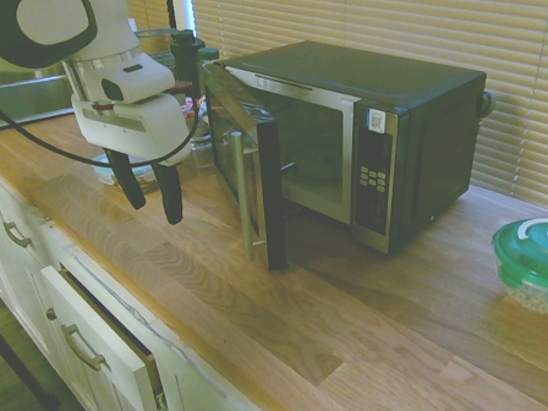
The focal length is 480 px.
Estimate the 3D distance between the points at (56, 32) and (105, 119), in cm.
15.6
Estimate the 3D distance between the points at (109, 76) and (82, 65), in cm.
3.4
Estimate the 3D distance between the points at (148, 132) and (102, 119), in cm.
10.2
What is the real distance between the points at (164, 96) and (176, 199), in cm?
14.1
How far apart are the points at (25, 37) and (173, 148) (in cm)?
17.2
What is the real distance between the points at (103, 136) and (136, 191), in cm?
9.2
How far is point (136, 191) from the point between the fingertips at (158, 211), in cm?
4.6
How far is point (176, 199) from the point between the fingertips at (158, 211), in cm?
5.9
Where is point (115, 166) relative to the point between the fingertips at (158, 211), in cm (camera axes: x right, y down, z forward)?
-5.5, -6.0, -1.0
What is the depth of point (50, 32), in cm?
44.7
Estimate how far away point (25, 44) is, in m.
0.433
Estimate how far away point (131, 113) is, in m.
0.539
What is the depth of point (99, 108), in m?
0.560
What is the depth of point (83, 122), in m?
0.632
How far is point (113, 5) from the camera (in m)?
0.515
